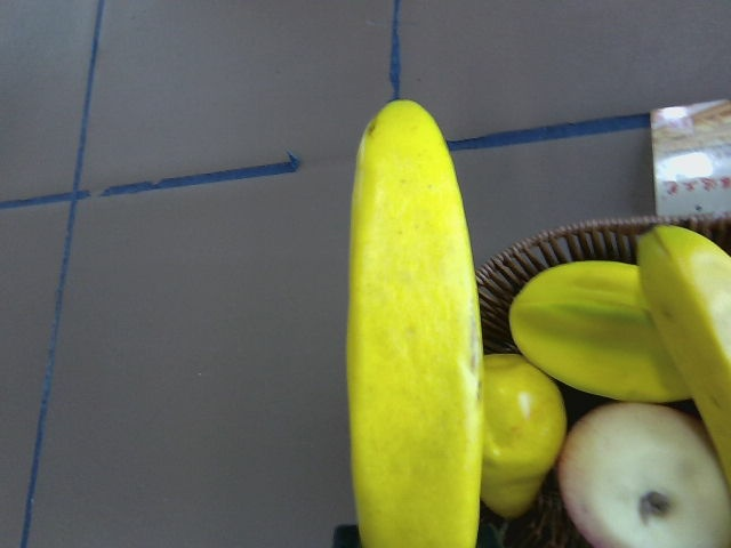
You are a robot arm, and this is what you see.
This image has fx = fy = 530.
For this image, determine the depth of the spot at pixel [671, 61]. 342mm
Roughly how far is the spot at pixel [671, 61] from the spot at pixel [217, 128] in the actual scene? 390mm
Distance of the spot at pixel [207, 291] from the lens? 491mm
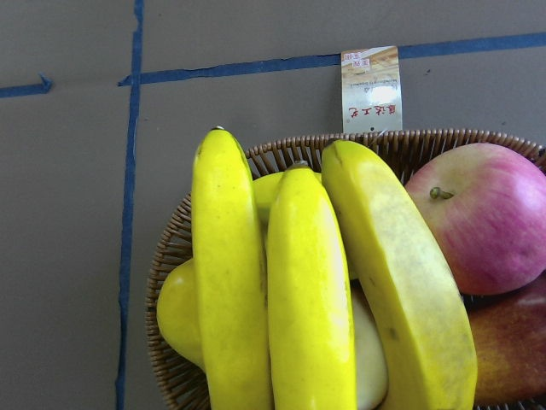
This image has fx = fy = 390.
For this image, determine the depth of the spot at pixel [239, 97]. 326mm
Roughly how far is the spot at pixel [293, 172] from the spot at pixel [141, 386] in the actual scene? 228mm
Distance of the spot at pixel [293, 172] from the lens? 209mm
